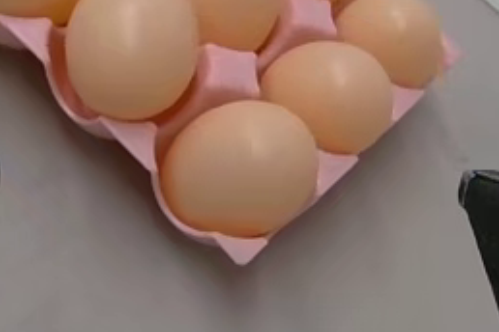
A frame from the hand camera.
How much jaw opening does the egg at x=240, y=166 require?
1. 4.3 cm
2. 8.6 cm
1
